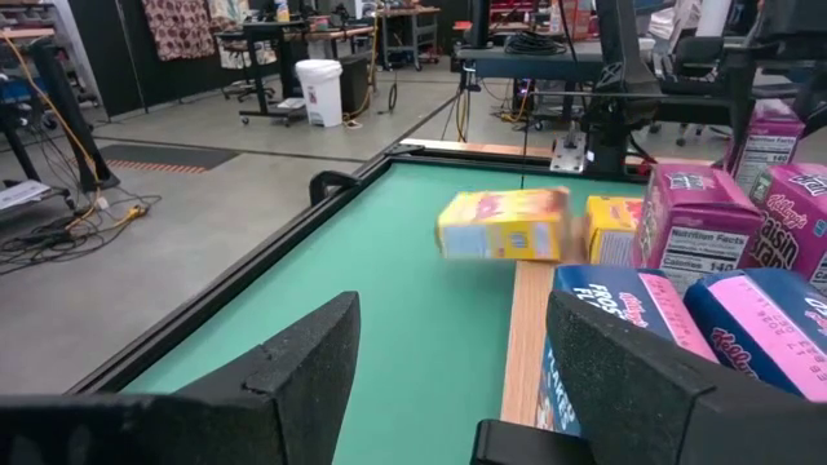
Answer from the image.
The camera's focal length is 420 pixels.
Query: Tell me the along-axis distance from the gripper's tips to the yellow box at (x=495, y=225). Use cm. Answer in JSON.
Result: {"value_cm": 27.9}
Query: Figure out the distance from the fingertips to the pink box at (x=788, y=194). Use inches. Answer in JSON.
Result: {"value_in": 9.9}
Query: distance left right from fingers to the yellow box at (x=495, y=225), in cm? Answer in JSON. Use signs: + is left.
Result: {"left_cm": -6.3}
